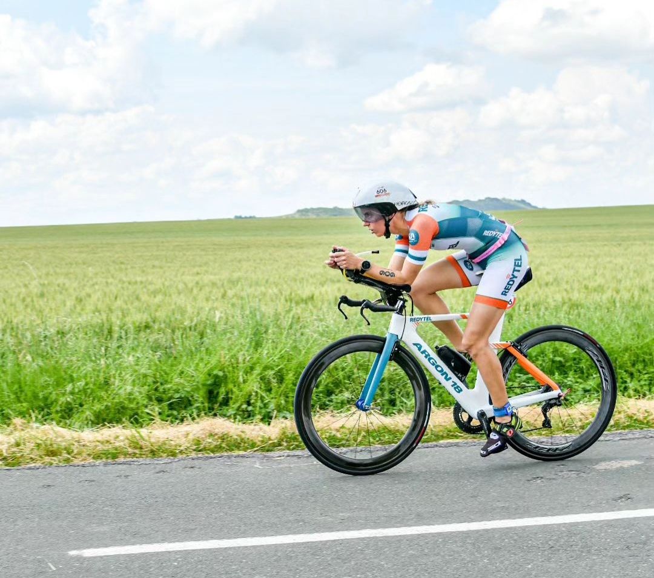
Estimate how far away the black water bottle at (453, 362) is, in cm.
505.1
